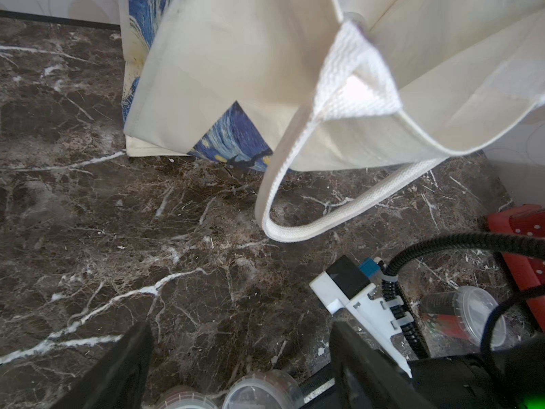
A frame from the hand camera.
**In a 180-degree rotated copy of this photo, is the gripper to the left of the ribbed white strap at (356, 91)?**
No

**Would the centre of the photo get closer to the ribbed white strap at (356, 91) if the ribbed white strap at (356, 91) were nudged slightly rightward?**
No

